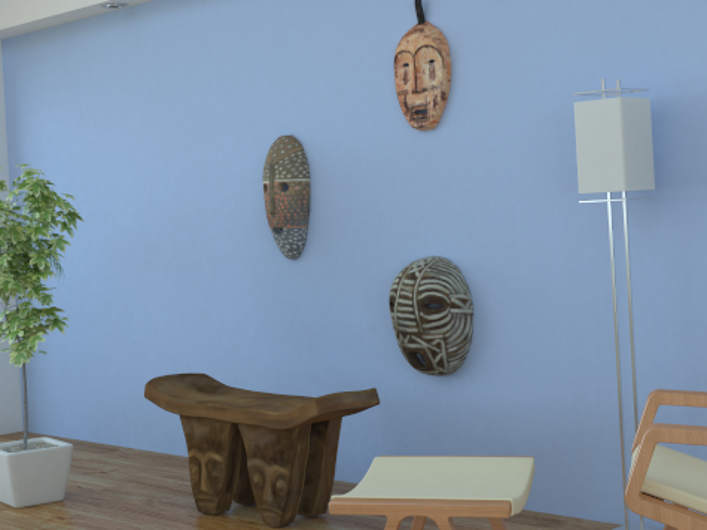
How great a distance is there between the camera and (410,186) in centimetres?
525

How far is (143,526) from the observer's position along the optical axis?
4.92m

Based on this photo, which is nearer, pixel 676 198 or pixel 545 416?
pixel 676 198

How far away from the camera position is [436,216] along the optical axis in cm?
517

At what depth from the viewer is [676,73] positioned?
443cm

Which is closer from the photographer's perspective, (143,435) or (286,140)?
(286,140)

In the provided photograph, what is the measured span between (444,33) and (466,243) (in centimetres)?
81

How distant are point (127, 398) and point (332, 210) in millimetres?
1750

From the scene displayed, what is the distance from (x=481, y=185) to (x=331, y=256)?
33.2 inches

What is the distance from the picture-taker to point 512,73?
4.88 m

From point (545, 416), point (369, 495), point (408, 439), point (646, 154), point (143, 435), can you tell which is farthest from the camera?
point (143, 435)

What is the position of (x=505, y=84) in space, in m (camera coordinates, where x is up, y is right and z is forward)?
(0.67, 0.55, 4.90)

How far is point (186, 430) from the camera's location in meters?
5.15

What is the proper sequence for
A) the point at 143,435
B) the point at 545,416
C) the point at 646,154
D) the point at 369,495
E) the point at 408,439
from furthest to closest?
the point at 143,435 → the point at 408,439 → the point at 545,416 → the point at 646,154 → the point at 369,495

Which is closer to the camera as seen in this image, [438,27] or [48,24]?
[438,27]

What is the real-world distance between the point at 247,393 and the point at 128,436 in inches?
63.9

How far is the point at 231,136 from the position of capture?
19.5 feet

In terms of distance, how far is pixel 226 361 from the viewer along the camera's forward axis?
607cm

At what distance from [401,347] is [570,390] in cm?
70

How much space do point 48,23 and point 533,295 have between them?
3.22 meters

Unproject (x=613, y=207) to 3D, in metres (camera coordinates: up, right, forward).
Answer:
(0.20, 0.89, 4.63)

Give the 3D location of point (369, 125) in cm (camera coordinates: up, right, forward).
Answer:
(57, 6, 537)

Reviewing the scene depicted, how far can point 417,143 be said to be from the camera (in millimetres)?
5206
